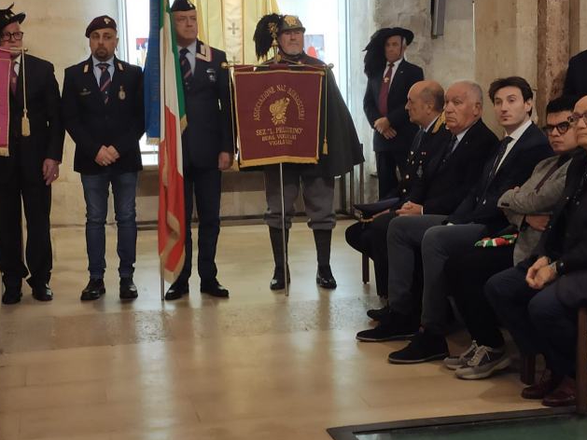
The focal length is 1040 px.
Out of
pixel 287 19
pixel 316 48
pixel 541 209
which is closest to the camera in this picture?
pixel 541 209

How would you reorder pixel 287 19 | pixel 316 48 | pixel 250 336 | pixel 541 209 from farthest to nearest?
pixel 316 48 > pixel 287 19 > pixel 250 336 > pixel 541 209

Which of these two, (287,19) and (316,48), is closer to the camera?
(287,19)

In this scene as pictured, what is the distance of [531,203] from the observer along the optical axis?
14.2ft

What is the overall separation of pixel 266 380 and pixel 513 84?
1743 millimetres

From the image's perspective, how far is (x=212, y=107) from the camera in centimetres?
621

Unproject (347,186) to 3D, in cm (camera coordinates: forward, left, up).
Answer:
(1002, -52, 32)

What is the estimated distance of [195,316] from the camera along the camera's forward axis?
5.73 metres

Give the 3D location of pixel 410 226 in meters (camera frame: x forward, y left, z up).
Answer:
(5.14, -0.58, -0.03)

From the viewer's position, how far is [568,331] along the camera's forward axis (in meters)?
4.03

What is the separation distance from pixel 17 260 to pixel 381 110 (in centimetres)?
300

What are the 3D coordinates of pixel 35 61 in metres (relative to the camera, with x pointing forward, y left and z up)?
(6.14, 1.52, 0.94)

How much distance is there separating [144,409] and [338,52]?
6.25 m

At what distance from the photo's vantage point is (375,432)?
379cm

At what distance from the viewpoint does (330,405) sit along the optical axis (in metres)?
4.15

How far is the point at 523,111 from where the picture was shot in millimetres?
4717

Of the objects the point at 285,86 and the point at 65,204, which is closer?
the point at 285,86

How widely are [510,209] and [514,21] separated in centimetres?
166

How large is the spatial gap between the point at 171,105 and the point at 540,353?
8.56 ft

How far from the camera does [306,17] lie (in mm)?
9752

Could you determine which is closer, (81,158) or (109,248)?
(81,158)

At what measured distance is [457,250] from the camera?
15.6 ft

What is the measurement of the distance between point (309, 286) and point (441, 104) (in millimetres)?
1576
